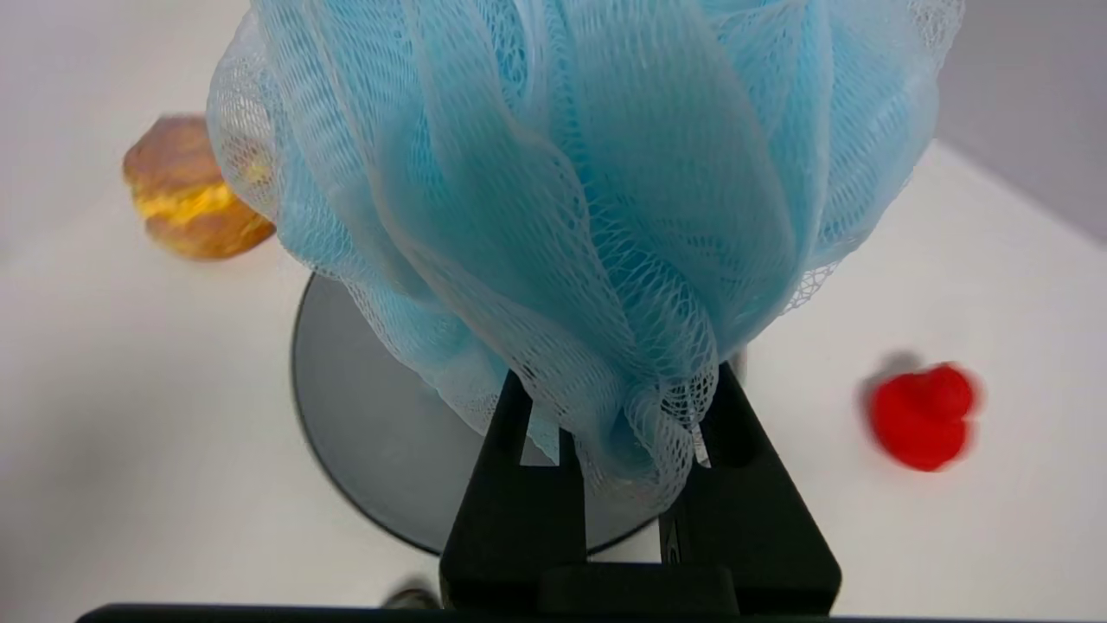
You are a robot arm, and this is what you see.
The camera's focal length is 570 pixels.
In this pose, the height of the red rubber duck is 46 millimetres.
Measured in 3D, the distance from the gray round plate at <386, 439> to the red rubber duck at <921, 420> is 262 millimetres.
